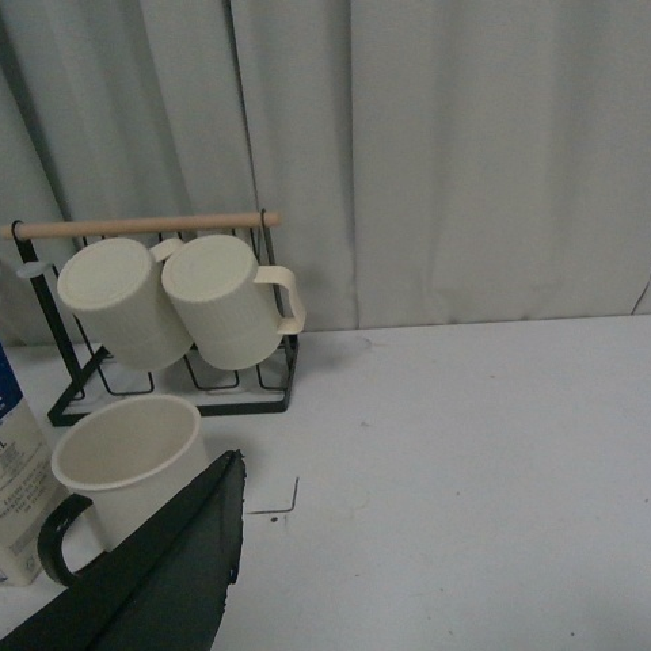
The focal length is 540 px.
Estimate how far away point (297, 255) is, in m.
0.572
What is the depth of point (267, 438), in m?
0.486
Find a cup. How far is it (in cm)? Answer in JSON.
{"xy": [219, 290], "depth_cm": 41.7}
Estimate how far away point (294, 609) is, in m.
0.347
